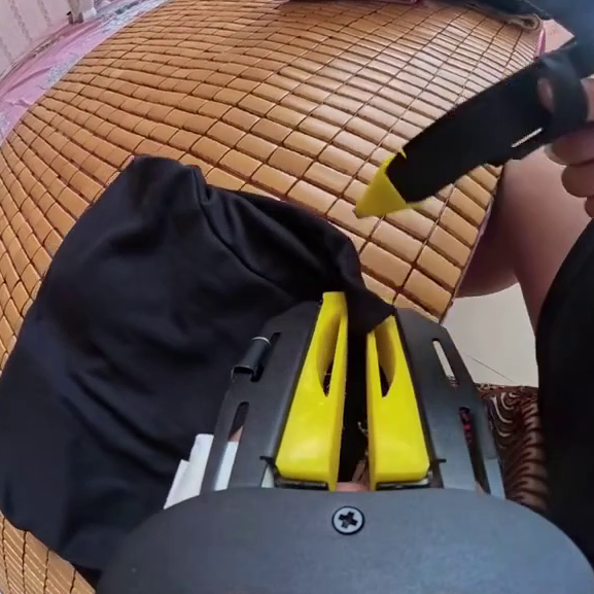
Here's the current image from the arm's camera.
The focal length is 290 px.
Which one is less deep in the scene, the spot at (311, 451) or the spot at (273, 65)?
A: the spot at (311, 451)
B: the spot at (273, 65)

A

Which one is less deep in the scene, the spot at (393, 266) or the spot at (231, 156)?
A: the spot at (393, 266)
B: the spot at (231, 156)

A

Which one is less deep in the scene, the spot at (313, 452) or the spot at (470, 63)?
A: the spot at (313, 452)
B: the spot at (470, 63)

A

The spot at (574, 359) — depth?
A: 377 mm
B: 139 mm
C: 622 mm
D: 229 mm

B

